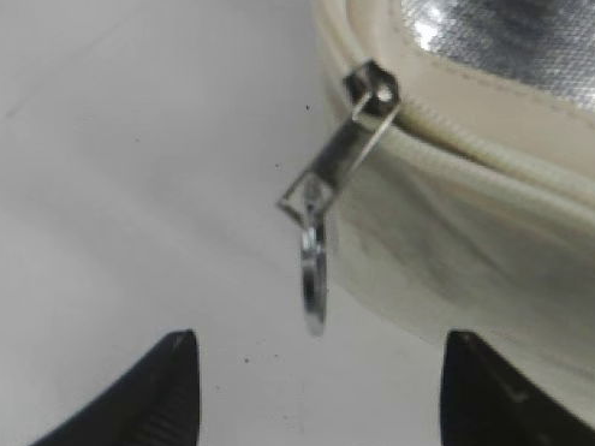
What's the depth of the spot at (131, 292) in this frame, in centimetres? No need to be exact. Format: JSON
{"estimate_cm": 24}

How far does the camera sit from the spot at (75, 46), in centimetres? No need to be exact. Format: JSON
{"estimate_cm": 30}

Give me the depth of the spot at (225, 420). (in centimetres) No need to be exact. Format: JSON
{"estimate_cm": 22}

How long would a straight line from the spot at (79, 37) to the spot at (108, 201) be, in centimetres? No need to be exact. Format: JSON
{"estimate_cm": 10}

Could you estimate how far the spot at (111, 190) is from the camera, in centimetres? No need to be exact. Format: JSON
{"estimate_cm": 26}

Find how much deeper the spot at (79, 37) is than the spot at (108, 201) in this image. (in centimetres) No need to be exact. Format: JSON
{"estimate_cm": 4}

